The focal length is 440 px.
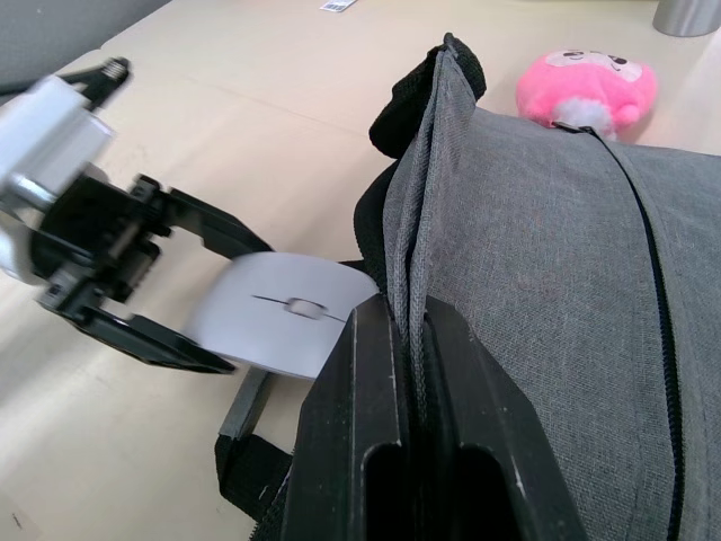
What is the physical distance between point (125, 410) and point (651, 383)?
0.26 meters

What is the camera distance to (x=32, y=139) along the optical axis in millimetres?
140

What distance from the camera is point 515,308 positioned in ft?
0.38

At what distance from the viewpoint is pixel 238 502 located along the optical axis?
0.698ft

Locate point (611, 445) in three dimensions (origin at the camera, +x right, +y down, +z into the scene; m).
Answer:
(0.056, 0.040, 0.099)

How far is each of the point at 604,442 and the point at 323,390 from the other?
0.235ft

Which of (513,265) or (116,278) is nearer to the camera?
(513,265)

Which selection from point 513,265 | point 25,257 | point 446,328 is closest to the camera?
point 446,328

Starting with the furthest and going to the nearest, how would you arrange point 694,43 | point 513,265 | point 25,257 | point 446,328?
point 694,43 > point 25,257 > point 513,265 > point 446,328

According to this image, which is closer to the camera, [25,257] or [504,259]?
[504,259]

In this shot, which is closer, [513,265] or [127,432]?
[513,265]

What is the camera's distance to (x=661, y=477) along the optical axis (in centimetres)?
9.6

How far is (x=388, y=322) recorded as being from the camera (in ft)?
0.26

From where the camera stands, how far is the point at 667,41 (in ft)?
1.31

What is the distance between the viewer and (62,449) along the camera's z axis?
0.814 feet

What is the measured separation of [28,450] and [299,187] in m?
0.24

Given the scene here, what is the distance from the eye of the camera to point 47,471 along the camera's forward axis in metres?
0.24

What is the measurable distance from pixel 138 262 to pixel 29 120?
3.42 inches

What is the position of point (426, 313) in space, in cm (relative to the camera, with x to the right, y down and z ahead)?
(1.1, 0.8, 8.1)

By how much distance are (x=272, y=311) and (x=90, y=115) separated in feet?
0.33

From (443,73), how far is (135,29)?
0.71 m

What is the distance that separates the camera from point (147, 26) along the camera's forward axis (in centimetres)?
65.5

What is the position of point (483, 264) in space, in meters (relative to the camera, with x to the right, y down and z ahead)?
(0.034, -0.001, 0.125)
